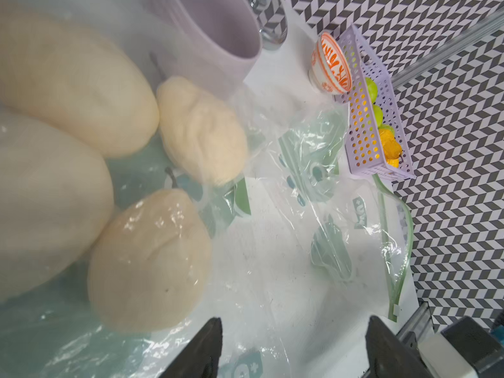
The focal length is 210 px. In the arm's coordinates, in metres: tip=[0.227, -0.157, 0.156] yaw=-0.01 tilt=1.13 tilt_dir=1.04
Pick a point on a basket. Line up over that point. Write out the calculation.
Basket: at (364, 147)
Going straight down, the gripper lands at: (191, 314)
Offset right in the image ≈ 0.322 m
Offset up in the image ≈ 0.292 m
Image right, in the arm's axes = (cos(yaw), sin(yaw)) = (cos(-0.01), sin(-0.01)) = (1.000, -0.010)
Image up, in the arm's axes = (-sin(yaw), cos(yaw)) = (0.010, 1.000)
Move = offset right · image right + offset up · image up = 0.322 · (1.000, -0.010) + 0.292 · (0.010, 1.000) = (0.325, 0.289) m
Target = tip + move = (0.227, -0.157) + (0.325, 0.289) = (0.552, 0.132) m
Distance to move = √(0.325² + 0.289²) = 0.435 m
Already lined up (within 0.02 m)? 0.435 ≥ 0.02, so no
